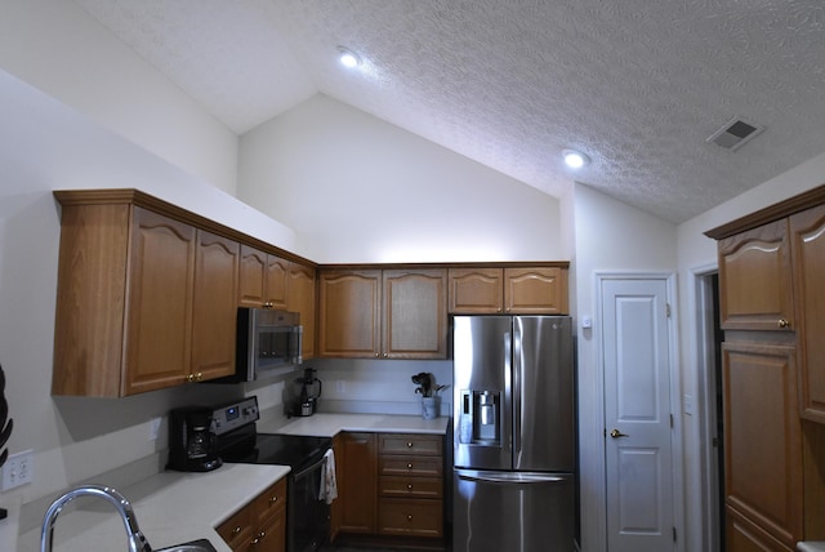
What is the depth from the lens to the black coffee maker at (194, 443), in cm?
248.2
